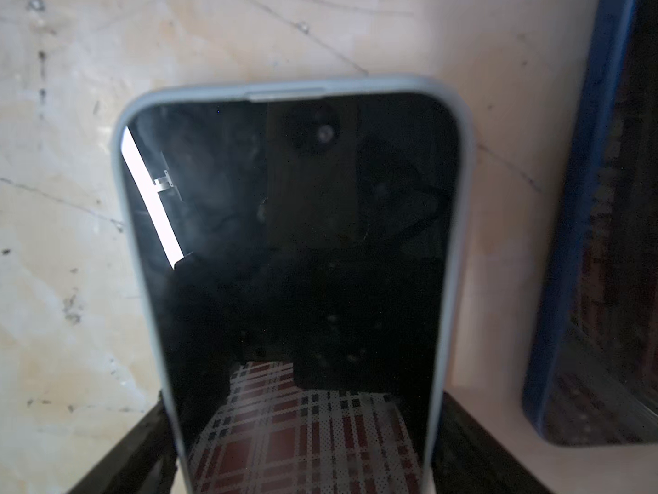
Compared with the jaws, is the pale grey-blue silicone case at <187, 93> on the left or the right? Left
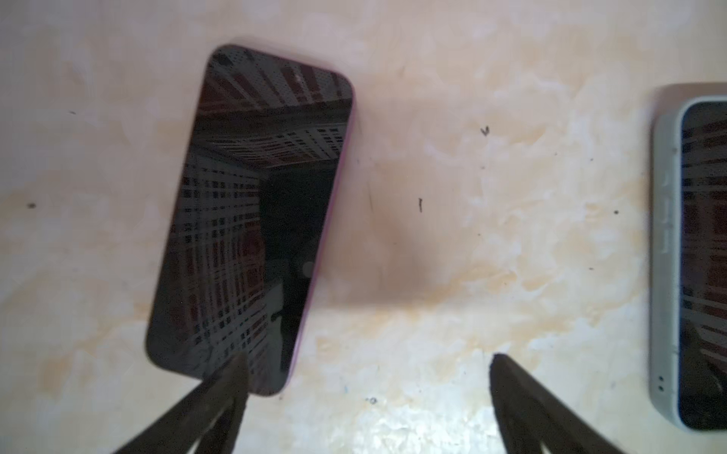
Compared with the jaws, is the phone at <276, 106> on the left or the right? Left
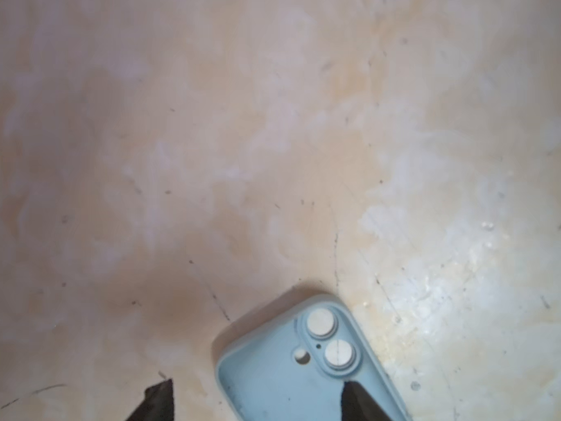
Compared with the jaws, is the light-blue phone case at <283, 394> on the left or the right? Right
